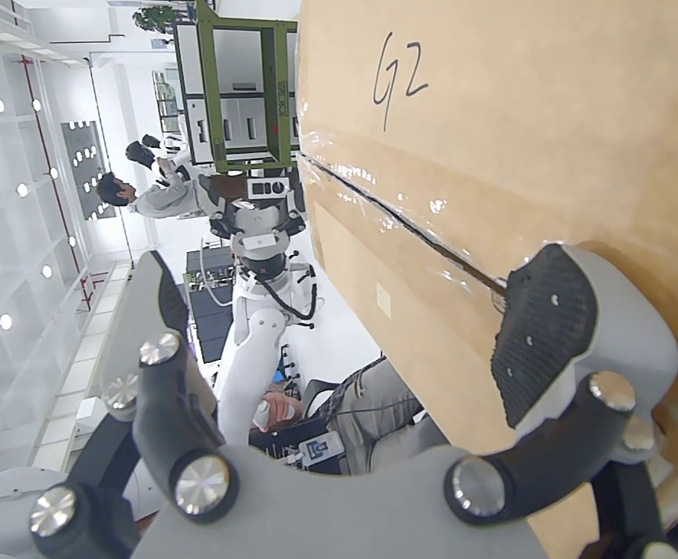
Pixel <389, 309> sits 23.6 centimetres from the camera.
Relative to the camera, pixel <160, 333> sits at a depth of 9.1 centimetres.
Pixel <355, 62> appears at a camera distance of 19.6 centimetres.
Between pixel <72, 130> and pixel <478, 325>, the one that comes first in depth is pixel <478, 325>.
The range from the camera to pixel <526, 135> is 10.3 centimetres.
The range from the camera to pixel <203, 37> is 137.6 centimetres.
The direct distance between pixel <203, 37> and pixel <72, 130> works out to 569.6 centimetres.
